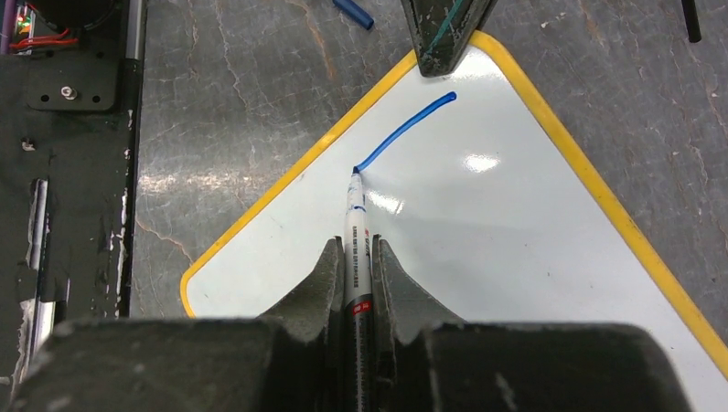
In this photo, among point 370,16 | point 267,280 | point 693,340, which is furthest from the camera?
point 370,16

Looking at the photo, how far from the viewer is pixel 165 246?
32.5 centimetres

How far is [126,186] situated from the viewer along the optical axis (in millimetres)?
329

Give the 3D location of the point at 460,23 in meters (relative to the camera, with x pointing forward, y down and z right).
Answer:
(0.145, -0.068, 0.036)

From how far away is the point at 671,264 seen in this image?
1.184ft

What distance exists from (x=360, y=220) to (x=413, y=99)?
59mm

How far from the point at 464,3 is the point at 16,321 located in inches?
14.97

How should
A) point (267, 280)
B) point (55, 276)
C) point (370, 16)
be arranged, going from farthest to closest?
1. point (370, 16)
2. point (55, 276)
3. point (267, 280)

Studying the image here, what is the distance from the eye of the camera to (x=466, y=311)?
0.183 m

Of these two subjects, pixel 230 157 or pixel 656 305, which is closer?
pixel 656 305

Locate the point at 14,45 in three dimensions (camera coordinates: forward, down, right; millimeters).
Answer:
(328, -134, -292)

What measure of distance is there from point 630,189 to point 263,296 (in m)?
0.344

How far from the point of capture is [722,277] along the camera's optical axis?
1.192 ft

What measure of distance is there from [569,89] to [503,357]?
1.358 ft

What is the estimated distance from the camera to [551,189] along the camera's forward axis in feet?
0.502

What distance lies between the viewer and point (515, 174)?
0.519ft

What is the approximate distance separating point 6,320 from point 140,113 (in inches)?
7.47

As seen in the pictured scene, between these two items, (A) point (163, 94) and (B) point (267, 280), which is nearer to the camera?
(B) point (267, 280)

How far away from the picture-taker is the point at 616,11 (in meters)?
0.397

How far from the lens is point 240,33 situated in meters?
0.359

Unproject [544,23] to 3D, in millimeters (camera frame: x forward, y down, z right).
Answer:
(388, -182, 179)

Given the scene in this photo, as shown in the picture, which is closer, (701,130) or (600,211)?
(600,211)

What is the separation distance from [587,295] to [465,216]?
2.24 inches
